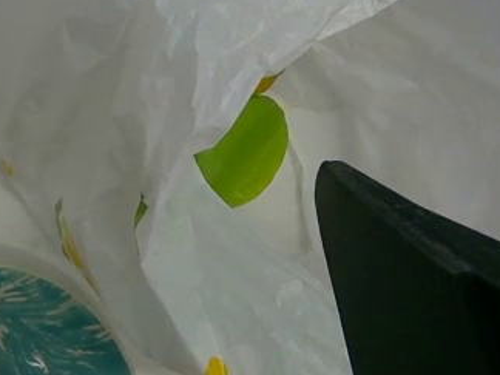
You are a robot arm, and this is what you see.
Which half, top or bottom, does the bag at [375, 0] occupy after the frame is given a three-quarter turn anticlockwise? Answer in JSON. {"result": "bottom"}
If the photo were rotated a quarter turn clockwise, would the bag at [375, 0] end up nearer the bottom or top? Answer in JSON. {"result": "bottom"}
